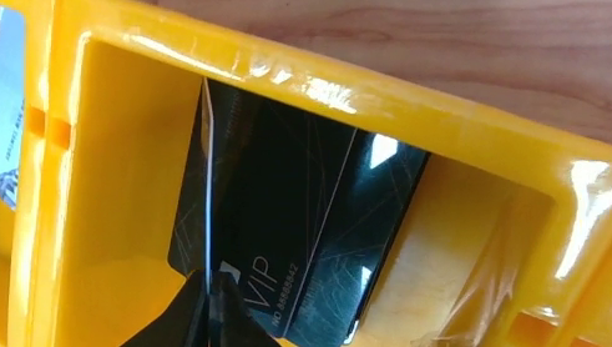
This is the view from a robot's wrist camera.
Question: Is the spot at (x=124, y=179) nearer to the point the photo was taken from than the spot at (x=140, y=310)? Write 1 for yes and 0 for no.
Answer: 1

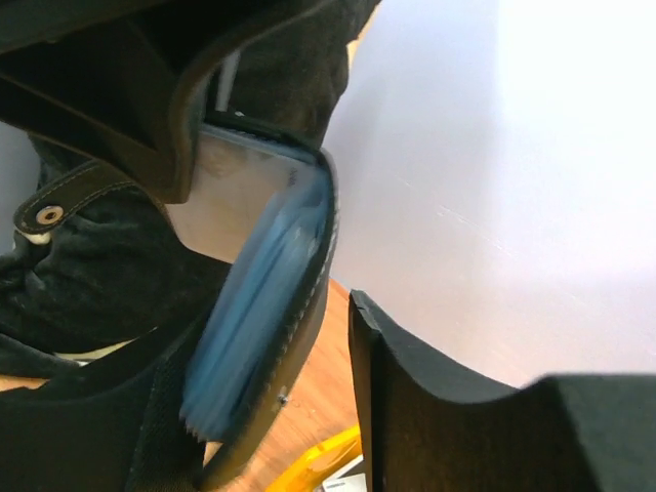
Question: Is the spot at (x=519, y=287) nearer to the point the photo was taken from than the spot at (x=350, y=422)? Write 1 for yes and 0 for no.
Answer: 0

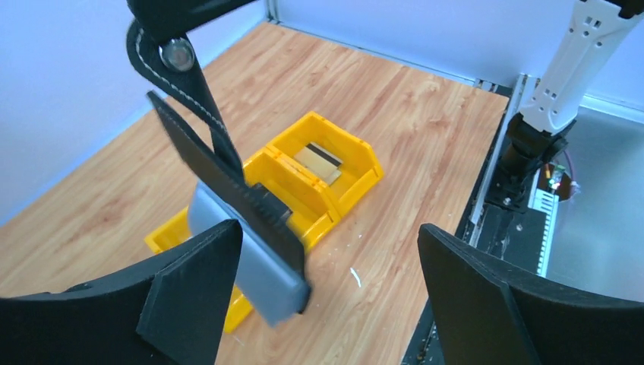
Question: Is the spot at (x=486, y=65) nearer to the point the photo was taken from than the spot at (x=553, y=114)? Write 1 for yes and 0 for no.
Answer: 0

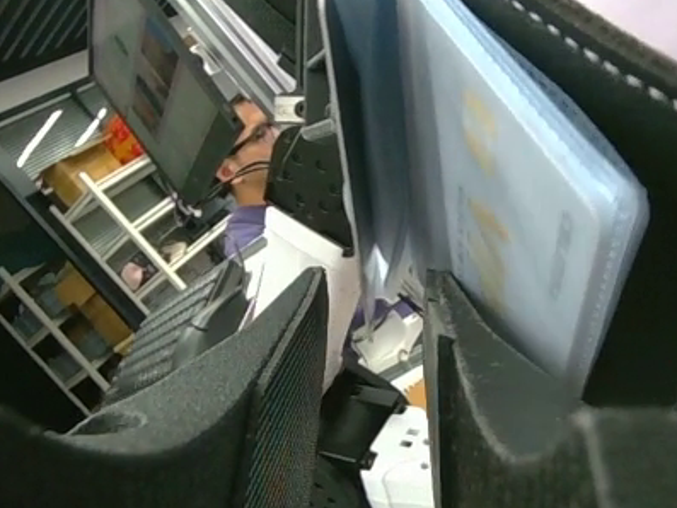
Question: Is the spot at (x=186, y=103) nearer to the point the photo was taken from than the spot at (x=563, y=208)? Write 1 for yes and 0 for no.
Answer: 0

